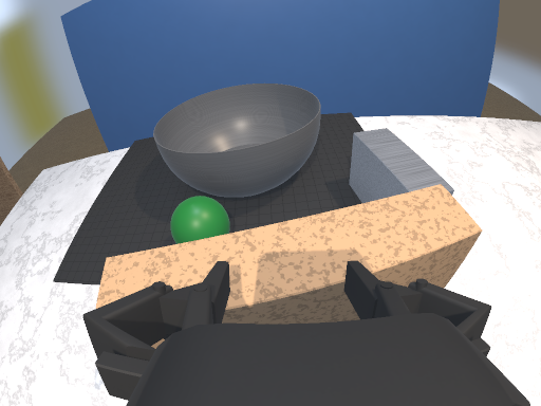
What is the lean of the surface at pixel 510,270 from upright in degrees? 90 deg
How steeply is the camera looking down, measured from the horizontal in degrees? 42 deg
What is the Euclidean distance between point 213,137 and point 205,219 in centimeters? 24 cm
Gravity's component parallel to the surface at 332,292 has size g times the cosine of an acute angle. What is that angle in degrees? 0 deg
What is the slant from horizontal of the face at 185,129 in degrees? 74 deg
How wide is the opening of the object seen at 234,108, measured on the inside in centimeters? 23 cm
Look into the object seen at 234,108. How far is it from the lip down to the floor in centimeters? 10 cm
